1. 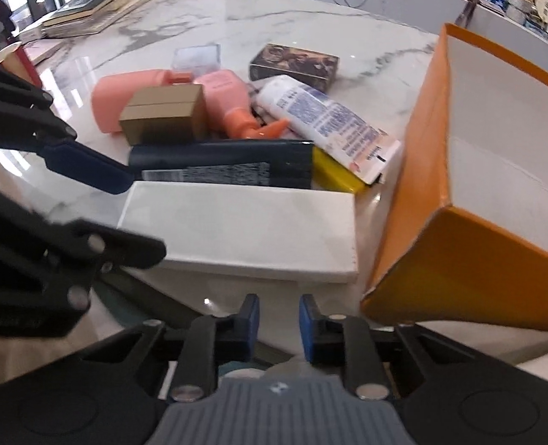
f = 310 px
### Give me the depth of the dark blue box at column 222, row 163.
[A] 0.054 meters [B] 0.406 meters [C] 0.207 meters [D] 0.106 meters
C

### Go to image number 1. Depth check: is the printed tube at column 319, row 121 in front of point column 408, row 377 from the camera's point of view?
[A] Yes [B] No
B

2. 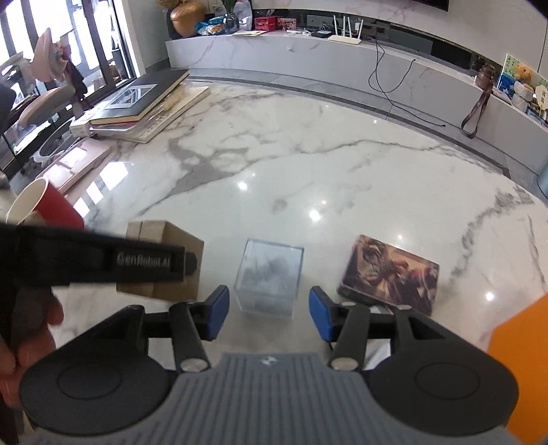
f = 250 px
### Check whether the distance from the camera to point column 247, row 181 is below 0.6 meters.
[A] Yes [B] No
A

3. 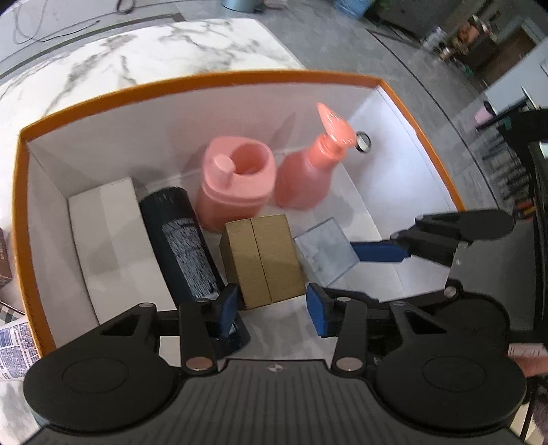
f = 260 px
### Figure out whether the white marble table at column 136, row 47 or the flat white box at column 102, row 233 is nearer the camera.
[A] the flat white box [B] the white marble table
A

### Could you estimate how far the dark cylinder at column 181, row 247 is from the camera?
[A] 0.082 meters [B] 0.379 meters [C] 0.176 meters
C

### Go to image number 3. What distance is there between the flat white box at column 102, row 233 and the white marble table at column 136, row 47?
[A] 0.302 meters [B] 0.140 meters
A

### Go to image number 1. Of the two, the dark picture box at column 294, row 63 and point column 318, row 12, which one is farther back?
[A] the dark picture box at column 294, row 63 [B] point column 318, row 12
B

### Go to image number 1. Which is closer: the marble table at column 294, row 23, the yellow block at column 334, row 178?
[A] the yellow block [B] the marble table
A

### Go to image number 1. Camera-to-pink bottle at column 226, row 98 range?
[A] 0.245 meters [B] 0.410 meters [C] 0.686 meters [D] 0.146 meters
A

